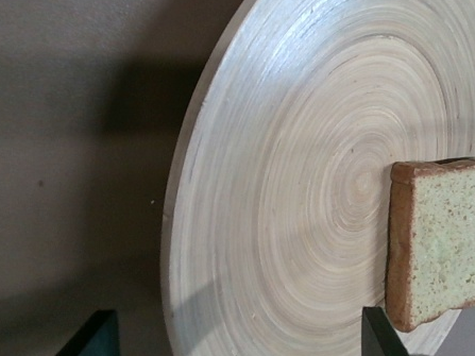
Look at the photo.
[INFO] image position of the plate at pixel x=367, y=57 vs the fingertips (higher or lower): higher
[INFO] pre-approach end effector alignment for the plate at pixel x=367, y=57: 65 millimetres right, 113 millimetres up
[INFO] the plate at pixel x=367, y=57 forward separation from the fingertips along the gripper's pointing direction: 74 millimetres
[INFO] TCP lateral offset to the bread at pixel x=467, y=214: 150 millimetres right
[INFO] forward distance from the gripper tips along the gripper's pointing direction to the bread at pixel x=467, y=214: 126 millimetres
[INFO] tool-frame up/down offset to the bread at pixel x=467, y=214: 14 millimetres up
